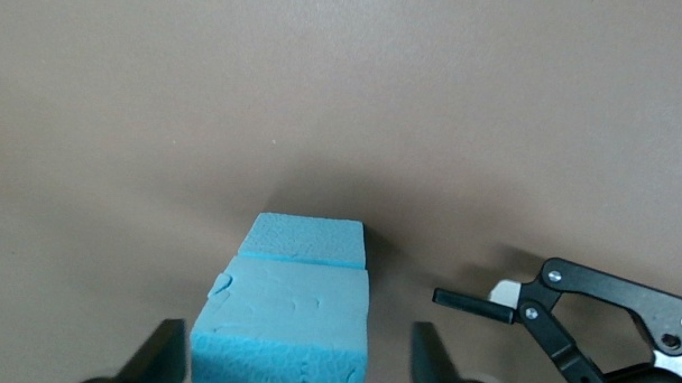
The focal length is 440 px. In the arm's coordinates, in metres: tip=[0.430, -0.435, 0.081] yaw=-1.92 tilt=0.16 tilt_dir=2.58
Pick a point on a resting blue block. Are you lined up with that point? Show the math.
Resting blue block: pixel (279, 236)
Where the gripper would land: (299, 335)
Offset right in the picture ≈ -0.014 m
Offset up in the picture ≈ 0.016 m
Picture right, in the arm's axes = (cos(yaw), sin(yaw)) = (cos(-1.92), sin(-1.92)) = (-0.342, -0.940)
Picture up, in the arm's axes = (-sin(yaw), cos(yaw)) = (0.940, -0.342)
Move = offset right · picture right + offset up · picture up = -0.014 · (-0.342, -0.940) + 0.016 · (0.940, -0.342) = (0.020, 0.008) m
Goal = tip + move = (0.430, -0.435) + (0.020, 0.008) = (0.450, -0.427) m
Length of the move = √(0.020² + 0.008²) = 0.022 m
Lined up (within 0.02 m)? 0.022 ≥ 0.02, so no
